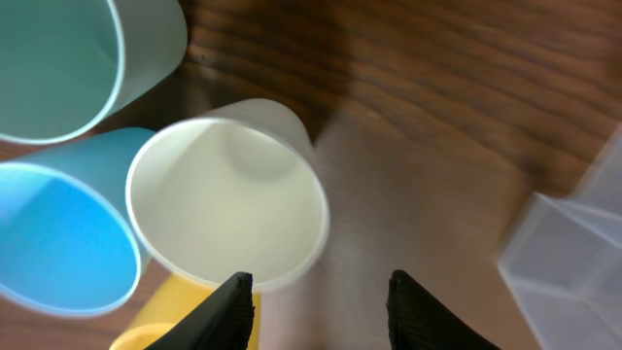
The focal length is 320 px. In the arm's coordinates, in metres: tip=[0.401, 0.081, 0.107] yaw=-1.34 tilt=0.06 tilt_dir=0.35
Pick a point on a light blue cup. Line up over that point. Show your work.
Light blue cup: at (74, 259)
Where the gripper would land: (312, 223)
Error right in the picture ≈ -0.121 m
Error up in the picture ≈ -0.035 m
Picture right, in the arm's axes = (cos(yaw), sin(yaw)) = (cos(-1.34), sin(-1.34)) = (0.229, -0.973)
Picture up, in the arm's axes = (-sin(yaw), cos(yaw)) = (0.973, 0.229)
Move = error right × picture right + error up × picture up = -0.121 × (0.229, -0.973) + (-0.035) × (0.973, 0.229) = (-0.062, 0.110) m
Target = tip + move = (0.401, 0.081) + (-0.062, 0.110) = (0.339, 0.191) m
Distance to move = √((-0.062)² + 0.110²) = 0.126 m
Lined up before the move (within 0.02 m)? 0.126 ≥ 0.02, so no
